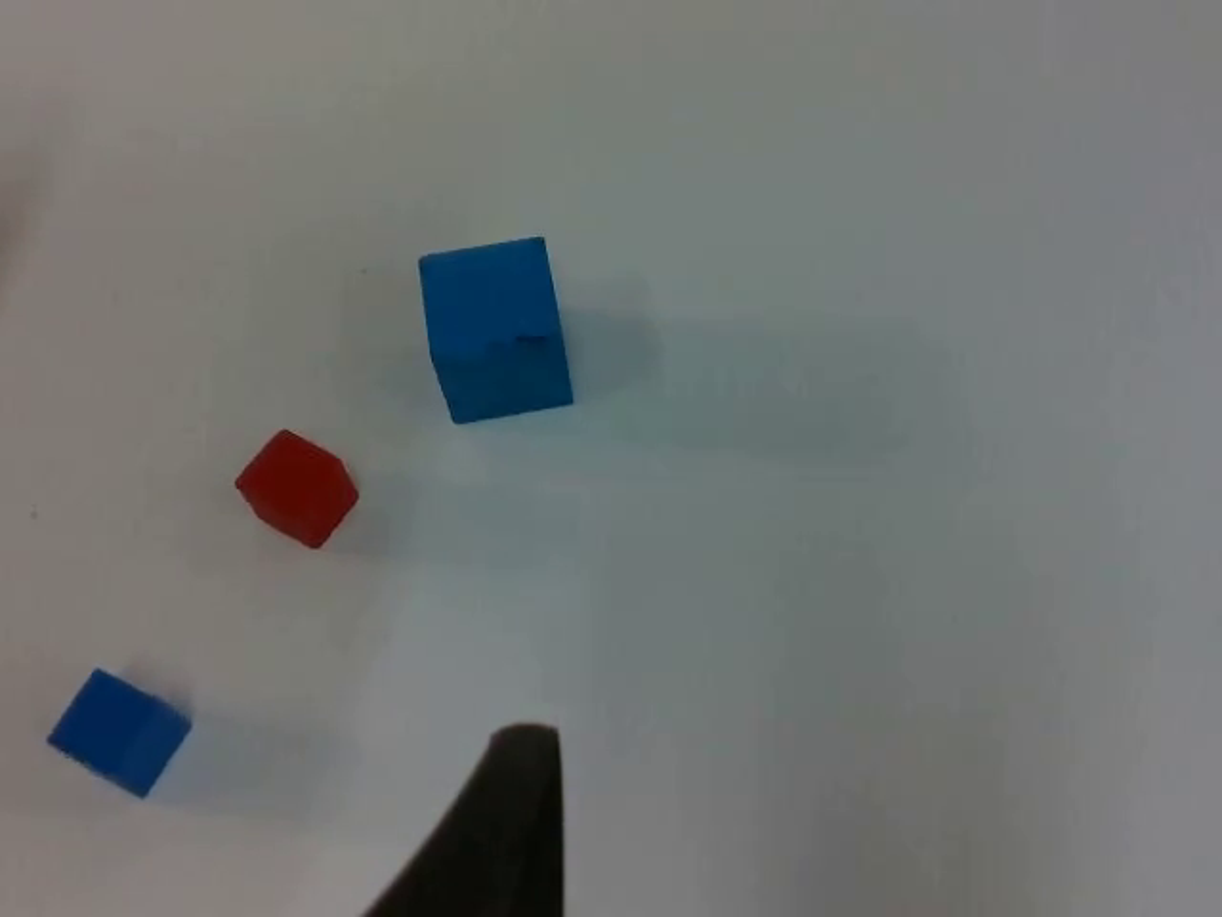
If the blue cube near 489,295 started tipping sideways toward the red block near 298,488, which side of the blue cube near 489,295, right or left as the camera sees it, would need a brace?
left
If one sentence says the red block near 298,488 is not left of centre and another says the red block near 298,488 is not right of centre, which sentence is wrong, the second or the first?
the first
